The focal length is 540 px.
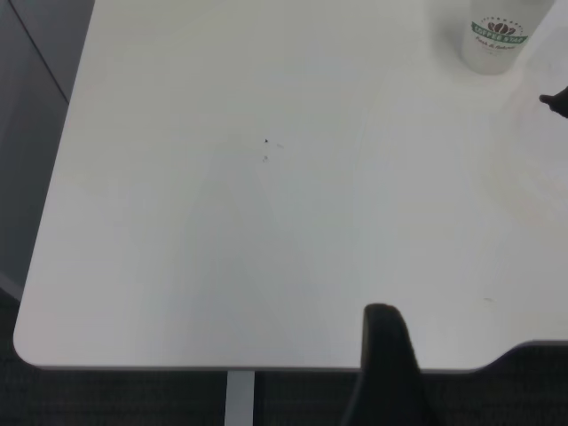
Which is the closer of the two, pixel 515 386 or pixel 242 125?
pixel 242 125

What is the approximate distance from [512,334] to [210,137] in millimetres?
348

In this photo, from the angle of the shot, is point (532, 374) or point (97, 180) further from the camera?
point (532, 374)

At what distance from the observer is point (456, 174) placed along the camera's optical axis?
54.7 centimetres

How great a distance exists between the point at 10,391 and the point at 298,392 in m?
0.706

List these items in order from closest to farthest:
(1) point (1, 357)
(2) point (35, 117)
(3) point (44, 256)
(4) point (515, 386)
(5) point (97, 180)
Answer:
(3) point (44, 256), (5) point (97, 180), (2) point (35, 117), (4) point (515, 386), (1) point (1, 357)

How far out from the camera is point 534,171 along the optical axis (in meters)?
0.545

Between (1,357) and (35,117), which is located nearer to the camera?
(35,117)

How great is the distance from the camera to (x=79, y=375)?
1356mm

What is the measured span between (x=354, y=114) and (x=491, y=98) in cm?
14.8

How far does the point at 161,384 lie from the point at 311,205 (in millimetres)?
967

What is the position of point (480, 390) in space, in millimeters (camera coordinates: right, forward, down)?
(448, 1292, 402)

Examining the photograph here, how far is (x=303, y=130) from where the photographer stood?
577 millimetres

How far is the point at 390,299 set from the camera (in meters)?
0.485

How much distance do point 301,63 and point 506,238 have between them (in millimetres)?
294

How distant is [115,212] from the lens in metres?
0.535

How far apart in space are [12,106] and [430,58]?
2.377ft

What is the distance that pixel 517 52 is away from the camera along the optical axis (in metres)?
0.576

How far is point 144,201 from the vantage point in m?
0.541

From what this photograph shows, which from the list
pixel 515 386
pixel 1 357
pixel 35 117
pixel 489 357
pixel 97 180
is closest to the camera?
pixel 489 357

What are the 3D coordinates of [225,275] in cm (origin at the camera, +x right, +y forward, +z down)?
(-5.9, 50.1, 5.2)

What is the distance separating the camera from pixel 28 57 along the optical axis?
1.017 m

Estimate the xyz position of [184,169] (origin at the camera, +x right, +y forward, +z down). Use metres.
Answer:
(-0.108, 0.557, -0.051)
